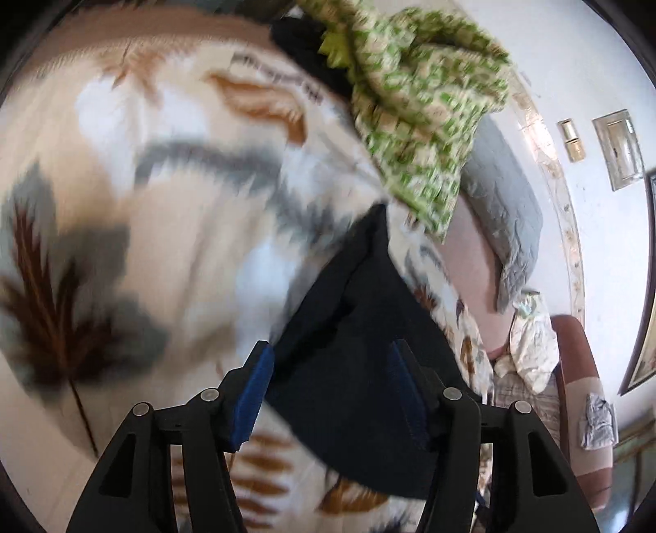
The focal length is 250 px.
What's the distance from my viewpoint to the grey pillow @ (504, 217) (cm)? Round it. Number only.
62
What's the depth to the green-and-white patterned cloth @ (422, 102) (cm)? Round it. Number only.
34
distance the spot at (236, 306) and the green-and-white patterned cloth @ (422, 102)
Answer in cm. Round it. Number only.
44
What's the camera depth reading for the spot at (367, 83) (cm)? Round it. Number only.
41
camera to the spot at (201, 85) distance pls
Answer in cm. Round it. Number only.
15
